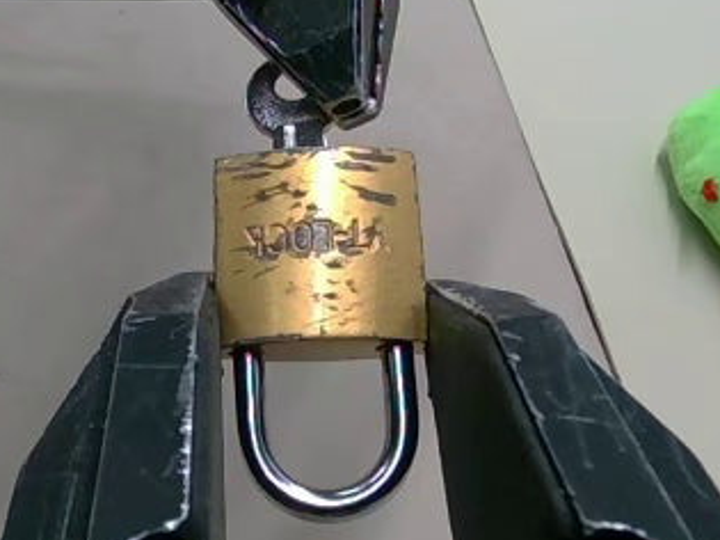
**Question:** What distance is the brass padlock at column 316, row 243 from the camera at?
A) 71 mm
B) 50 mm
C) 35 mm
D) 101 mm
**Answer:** D

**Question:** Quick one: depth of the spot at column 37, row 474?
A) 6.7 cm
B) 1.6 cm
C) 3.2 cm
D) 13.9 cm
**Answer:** A

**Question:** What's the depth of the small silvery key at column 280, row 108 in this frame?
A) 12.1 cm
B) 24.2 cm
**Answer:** A

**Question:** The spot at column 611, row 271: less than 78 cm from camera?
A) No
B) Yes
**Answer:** B

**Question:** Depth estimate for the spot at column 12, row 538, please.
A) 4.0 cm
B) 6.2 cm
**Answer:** B

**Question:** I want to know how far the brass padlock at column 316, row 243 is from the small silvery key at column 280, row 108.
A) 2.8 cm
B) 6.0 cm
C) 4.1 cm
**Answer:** A

